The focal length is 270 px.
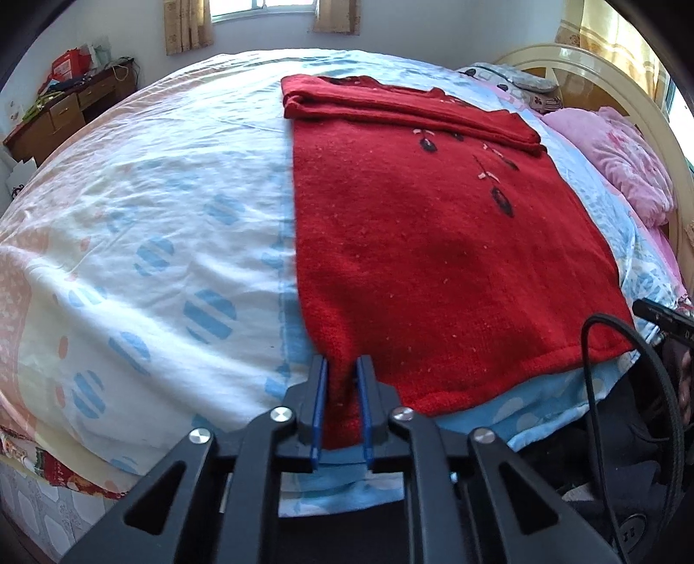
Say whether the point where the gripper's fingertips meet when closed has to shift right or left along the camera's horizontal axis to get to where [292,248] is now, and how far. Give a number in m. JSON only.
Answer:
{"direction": "left", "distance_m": 0.025}

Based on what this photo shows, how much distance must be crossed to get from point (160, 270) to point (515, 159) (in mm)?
353

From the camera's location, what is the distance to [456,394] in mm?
107

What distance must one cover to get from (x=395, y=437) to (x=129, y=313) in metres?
0.134

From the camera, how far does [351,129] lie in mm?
202

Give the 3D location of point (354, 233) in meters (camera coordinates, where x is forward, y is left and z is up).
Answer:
(0.145, -0.009, 0.035)

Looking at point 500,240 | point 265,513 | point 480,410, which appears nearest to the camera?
point 265,513

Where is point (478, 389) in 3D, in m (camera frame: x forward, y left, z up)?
(0.108, -0.066, -0.044)

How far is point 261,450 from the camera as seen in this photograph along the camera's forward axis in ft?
0.197

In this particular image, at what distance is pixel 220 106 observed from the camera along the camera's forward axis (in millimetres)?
258

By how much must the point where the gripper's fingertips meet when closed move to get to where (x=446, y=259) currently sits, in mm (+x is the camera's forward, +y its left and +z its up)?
(10, -61, 55)

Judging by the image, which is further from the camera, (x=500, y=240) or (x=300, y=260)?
(x=500, y=240)

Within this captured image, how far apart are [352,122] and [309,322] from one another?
20.1 cm

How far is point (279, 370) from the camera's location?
0.365ft

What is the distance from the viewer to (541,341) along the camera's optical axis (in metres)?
0.118

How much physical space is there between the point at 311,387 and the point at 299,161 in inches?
6.18

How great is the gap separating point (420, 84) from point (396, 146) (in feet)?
1.370

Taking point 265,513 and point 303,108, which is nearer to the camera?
point 265,513

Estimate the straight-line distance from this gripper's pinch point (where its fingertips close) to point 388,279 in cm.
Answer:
5.0

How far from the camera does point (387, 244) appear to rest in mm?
142

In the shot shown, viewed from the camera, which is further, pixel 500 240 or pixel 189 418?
pixel 500 240

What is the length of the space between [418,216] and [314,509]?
0.165m

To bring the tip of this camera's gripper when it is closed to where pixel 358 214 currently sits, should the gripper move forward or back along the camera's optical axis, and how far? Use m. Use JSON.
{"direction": "forward", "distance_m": 0.021}

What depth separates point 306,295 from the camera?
12.4 cm

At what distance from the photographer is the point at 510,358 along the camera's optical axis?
0.377 feet

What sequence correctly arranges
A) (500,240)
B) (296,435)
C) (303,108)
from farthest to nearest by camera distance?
(303,108)
(500,240)
(296,435)

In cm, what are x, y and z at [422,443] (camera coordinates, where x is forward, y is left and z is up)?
(6.3, -2.3, -4.1)
